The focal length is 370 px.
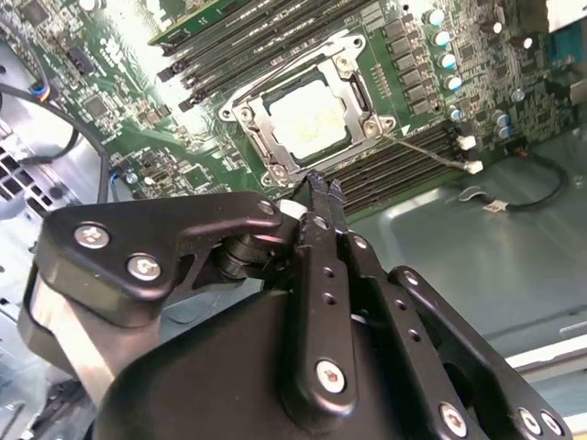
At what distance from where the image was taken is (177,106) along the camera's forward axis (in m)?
0.239

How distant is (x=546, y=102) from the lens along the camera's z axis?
0.238 metres

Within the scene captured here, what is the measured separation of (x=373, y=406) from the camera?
6.8cm

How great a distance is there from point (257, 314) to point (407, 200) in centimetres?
22.4

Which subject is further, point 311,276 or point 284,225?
point 284,225

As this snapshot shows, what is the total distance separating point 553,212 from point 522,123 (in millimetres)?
73

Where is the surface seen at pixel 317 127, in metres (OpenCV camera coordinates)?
(0.017, -0.059, 0.239)

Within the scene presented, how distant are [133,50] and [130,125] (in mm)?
48

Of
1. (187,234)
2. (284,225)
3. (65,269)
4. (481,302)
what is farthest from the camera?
(481,302)

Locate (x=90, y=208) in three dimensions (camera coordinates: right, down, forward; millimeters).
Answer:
(-42, -2, 75)

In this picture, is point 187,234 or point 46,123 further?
point 46,123

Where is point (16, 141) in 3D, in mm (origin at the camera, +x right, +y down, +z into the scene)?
(-202, -56, 264)

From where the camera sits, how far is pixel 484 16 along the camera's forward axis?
0.691 ft

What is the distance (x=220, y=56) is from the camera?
221mm

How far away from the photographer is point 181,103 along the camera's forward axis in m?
0.238

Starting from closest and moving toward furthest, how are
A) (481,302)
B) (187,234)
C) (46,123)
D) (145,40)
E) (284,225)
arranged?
(187,234) < (284,225) < (481,302) < (145,40) < (46,123)

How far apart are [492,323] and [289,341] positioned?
0.146 m

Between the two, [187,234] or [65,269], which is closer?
[65,269]

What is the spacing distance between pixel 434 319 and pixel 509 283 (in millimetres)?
112

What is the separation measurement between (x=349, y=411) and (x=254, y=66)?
8.28 inches

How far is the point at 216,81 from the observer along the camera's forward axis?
0.229 m

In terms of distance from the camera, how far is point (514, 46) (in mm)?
218

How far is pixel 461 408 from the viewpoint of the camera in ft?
0.223
